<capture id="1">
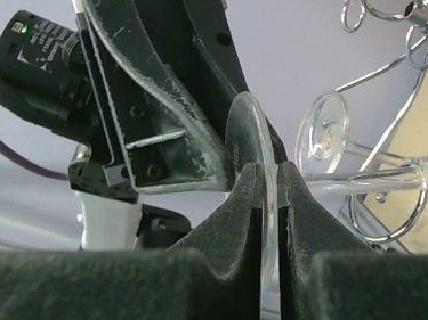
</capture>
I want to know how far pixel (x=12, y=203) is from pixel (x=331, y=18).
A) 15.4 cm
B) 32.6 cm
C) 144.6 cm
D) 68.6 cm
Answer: D
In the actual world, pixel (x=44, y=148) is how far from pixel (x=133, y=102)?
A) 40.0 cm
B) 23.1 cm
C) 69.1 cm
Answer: C
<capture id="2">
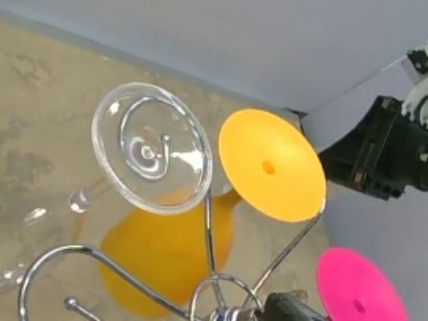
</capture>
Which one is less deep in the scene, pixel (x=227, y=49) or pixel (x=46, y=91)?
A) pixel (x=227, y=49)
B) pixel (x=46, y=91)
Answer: B
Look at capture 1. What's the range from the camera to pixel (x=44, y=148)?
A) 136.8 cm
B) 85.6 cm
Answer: B
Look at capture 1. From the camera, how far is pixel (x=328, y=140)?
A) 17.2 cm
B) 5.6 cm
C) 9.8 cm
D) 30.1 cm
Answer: D
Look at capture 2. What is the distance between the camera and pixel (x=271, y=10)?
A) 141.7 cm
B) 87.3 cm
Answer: B
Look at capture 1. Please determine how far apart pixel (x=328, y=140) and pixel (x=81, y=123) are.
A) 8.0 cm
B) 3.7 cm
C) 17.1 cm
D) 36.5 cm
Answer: C
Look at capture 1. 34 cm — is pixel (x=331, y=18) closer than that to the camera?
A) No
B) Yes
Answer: A
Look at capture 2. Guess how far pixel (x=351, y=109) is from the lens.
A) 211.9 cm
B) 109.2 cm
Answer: B
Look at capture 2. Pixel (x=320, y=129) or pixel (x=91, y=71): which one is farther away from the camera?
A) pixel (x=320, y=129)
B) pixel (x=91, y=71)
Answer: A
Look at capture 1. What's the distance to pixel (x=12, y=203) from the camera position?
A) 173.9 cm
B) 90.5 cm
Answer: B
